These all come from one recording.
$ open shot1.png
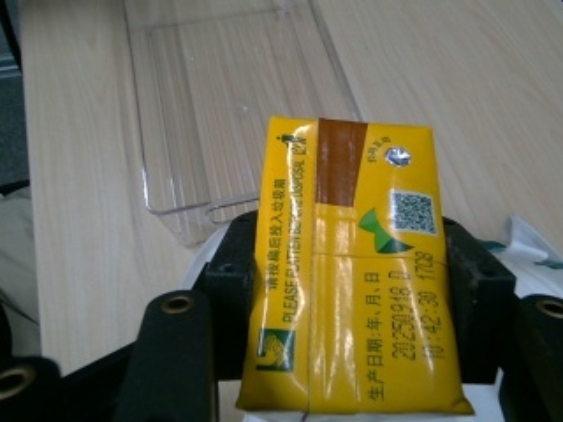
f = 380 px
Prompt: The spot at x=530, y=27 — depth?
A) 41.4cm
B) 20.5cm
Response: A)

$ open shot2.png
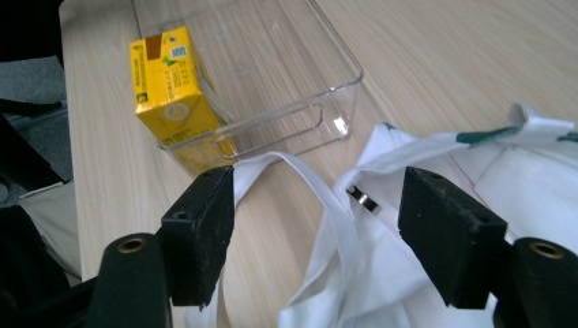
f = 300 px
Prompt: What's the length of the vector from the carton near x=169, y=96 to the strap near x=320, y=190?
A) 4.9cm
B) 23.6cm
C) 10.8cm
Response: C)

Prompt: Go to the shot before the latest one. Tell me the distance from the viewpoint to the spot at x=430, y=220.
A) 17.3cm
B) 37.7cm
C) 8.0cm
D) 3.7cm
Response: C)

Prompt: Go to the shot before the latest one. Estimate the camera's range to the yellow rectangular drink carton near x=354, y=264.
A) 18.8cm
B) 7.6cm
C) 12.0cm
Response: B)

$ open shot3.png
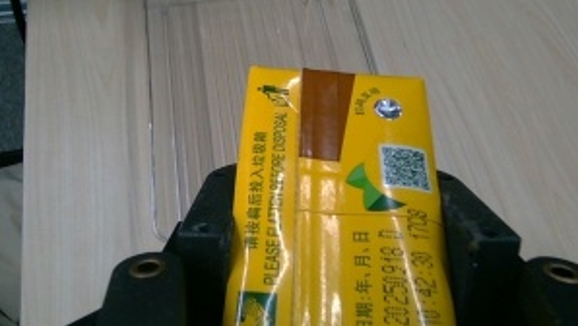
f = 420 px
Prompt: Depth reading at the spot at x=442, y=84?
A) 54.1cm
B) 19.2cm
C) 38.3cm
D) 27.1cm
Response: C)

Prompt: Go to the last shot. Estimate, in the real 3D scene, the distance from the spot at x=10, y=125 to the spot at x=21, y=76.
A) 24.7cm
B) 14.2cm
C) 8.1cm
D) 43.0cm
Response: B)

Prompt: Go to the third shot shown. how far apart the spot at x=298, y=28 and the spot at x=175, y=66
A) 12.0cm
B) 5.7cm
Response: A)

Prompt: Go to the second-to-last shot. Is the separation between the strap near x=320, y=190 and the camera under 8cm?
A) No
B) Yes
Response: A)

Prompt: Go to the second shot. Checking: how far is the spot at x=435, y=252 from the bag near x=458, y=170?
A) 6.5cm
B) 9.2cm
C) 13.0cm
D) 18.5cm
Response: D)

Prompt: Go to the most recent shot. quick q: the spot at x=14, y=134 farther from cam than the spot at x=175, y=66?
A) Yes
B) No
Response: A)

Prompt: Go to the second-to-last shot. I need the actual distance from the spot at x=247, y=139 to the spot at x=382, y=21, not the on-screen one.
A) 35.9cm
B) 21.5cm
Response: B)

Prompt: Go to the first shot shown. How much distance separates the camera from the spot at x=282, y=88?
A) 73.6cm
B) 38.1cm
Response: B)

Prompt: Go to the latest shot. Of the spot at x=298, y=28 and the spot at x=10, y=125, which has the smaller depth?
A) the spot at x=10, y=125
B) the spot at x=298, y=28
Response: B)

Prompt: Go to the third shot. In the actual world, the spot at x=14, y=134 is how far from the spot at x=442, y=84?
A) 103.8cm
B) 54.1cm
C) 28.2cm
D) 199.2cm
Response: A)

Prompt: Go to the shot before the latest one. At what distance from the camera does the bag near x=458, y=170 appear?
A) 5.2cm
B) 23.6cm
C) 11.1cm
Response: B)

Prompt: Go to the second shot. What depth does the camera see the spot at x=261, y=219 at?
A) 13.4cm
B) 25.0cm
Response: B)

